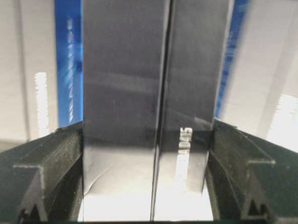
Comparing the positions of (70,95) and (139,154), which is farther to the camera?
(70,95)

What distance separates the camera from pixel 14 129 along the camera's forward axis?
23.2 cm

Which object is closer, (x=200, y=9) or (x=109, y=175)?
(x=200, y=9)

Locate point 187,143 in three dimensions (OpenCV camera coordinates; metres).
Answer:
(0.016, 0.013, 0.130)

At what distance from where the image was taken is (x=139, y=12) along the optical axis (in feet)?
0.359

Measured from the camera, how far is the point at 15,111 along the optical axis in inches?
8.91

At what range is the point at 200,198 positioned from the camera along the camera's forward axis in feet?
0.462

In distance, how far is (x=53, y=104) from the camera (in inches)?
8.87

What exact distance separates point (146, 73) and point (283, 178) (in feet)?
0.190

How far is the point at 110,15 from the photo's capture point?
4.31 inches

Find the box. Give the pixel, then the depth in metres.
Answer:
(149, 89), 0.120 metres

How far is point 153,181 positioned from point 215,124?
1.41 inches

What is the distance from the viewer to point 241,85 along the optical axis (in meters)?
0.220

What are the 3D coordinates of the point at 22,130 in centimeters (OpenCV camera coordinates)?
(-9.0, 1.3, 23.2)

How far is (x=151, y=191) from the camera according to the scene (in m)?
0.140

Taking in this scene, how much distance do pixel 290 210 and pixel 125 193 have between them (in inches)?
3.03

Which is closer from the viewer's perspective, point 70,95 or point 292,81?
point 292,81

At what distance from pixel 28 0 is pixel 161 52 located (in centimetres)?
12.2
